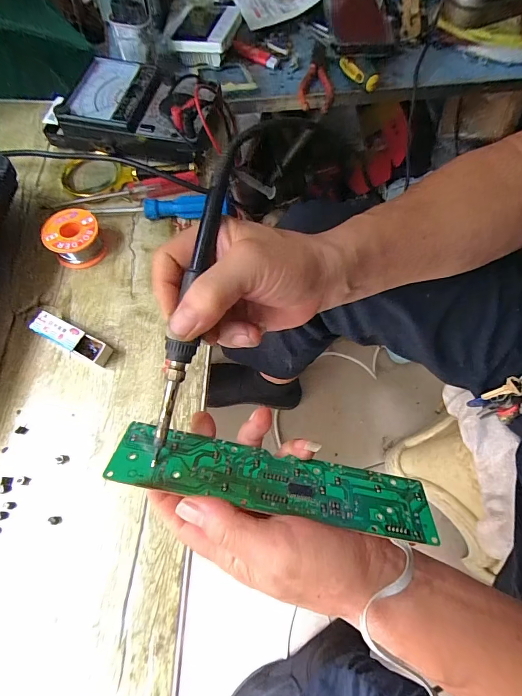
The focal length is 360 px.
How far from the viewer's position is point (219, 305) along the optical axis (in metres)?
0.210

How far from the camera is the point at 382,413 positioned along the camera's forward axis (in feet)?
2.645

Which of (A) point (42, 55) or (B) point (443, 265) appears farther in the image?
(A) point (42, 55)

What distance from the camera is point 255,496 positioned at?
22.3 centimetres

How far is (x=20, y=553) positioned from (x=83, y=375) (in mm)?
144

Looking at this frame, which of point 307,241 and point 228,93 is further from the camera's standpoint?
point 228,93

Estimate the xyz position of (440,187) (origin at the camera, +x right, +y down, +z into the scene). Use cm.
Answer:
(14.7, -13.2, 29.5)

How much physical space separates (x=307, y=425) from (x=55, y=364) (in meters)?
0.568

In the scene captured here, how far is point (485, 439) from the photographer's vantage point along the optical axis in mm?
493

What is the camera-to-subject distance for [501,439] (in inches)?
18.86

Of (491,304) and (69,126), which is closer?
(491,304)

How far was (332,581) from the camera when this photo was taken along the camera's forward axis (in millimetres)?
191

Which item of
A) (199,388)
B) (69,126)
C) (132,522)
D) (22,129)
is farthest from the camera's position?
(22,129)

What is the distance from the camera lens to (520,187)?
29.7 centimetres

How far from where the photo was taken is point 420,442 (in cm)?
69.1

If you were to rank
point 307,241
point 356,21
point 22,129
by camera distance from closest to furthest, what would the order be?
point 307,241 < point 22,129 < point 356,21

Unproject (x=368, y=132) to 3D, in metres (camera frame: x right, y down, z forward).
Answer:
(0.251, -0.502, 0.838)

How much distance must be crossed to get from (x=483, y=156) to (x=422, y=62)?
1.241ft

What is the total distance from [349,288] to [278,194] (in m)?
0.617

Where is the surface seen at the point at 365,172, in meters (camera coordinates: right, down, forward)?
(0.269, -0.454, 0.927)

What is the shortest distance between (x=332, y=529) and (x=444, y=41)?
2.470ft

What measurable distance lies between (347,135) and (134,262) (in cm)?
70.2

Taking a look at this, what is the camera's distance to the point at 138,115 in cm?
40.7
